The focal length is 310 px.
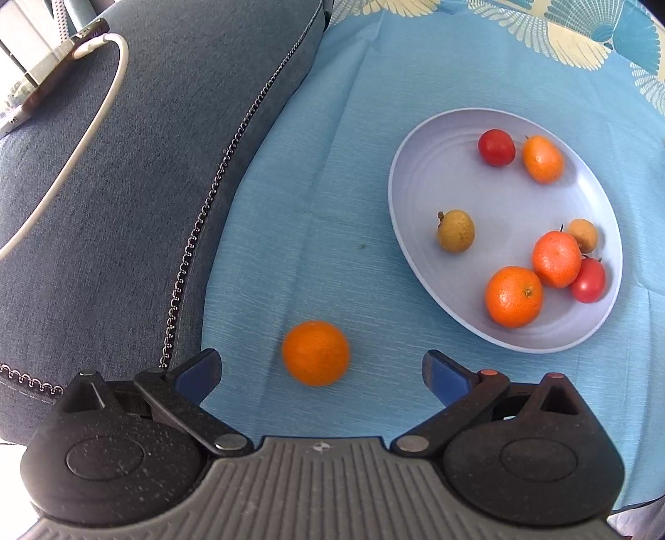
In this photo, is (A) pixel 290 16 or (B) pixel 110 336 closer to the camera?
(B) pixel 110 336

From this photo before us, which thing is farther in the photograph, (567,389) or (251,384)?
(251,384)

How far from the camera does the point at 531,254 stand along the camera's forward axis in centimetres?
18.4

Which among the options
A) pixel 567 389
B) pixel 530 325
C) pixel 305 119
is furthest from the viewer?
pixel 305 119

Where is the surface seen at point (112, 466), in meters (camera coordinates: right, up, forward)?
(-0.043, -0.038, 0.043)

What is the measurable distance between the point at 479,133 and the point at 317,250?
0.165 m

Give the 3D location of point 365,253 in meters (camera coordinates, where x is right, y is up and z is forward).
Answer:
(0.027, 0.017, 0.203)

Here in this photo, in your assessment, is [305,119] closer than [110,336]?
No

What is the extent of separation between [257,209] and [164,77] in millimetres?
110

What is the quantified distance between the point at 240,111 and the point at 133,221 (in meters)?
0.127

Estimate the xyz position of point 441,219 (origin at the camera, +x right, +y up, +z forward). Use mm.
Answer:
(74, 37, 183)

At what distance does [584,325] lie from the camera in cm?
15.1

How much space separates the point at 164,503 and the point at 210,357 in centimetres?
8.5

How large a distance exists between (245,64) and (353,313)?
0.683ft

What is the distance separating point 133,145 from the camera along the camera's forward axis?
0.129 metres

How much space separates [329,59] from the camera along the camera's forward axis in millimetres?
270

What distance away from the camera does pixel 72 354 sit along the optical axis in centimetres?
10.8

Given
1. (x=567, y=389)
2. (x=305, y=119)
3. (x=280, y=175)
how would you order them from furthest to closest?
(x=305, y=119)
(x=280, y=175)
(x=567, y=389)

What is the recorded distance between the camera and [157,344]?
0.506 ft

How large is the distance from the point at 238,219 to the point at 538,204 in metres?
0.224

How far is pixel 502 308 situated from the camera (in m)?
0.158

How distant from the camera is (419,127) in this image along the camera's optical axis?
0.662 ft

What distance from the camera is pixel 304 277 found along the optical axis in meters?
0.201
